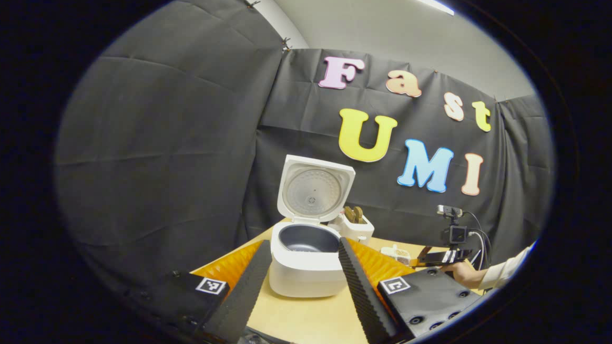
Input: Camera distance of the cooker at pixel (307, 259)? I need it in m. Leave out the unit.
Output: 0.356
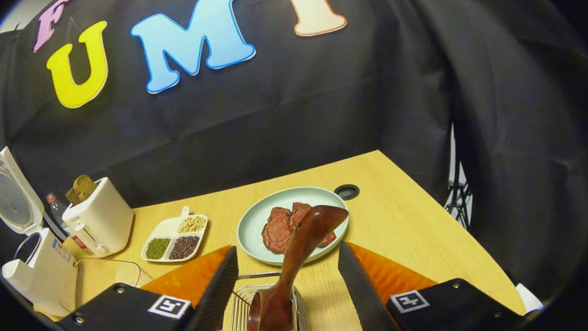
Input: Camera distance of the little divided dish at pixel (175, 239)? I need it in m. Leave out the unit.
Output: 0.387
